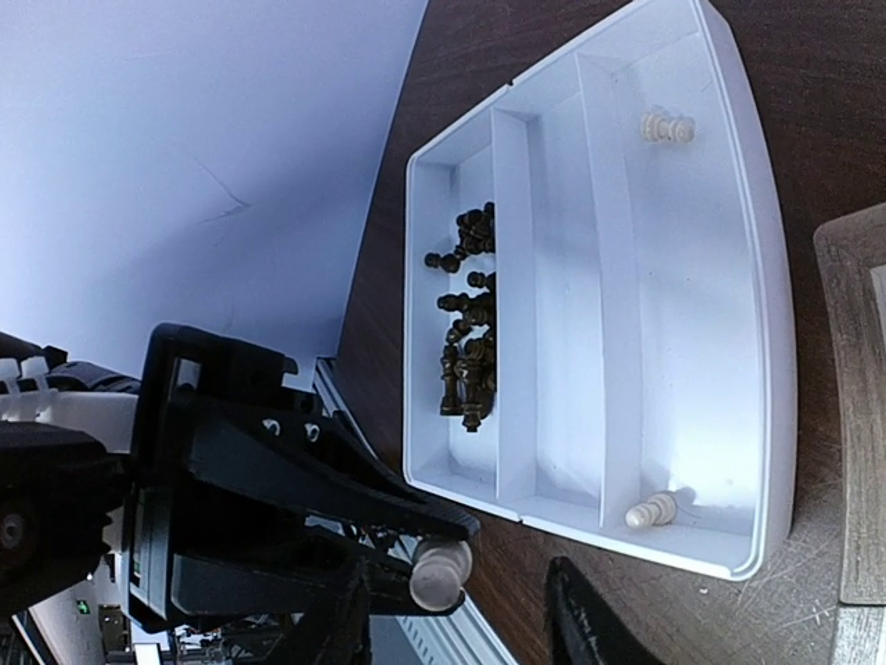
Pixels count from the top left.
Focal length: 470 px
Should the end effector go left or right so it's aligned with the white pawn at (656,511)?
Right.
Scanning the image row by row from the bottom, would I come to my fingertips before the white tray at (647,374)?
Yes.
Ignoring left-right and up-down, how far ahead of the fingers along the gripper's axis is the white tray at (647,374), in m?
0.136 metres.
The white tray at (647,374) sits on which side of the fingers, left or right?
Right.
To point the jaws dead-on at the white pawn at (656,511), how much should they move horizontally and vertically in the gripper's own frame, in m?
Right by 0.098 metres, down by 0.075 metres.
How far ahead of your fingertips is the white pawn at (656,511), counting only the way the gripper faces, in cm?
8.7 centimetres.
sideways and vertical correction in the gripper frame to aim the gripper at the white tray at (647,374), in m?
Right by 0.099 metres, down by 0.026 metres.
